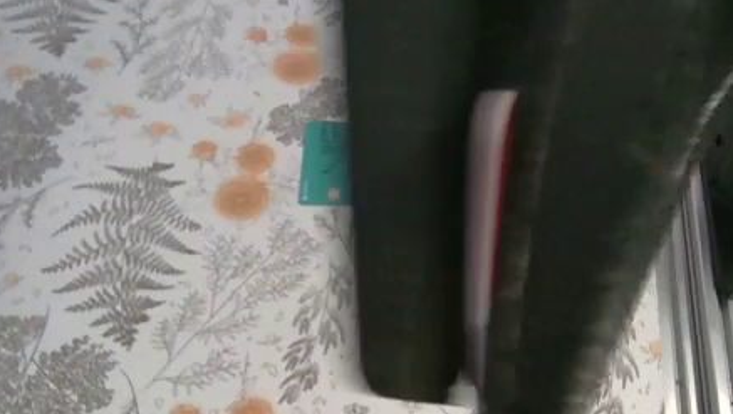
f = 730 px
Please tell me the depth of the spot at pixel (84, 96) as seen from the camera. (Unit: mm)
632
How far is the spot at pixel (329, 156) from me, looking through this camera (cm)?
59.4
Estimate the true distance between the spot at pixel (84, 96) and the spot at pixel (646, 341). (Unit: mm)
480
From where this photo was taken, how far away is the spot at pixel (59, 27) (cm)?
68.1
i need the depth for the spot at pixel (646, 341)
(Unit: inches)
19.2
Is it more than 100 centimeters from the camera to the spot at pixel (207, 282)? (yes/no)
No.
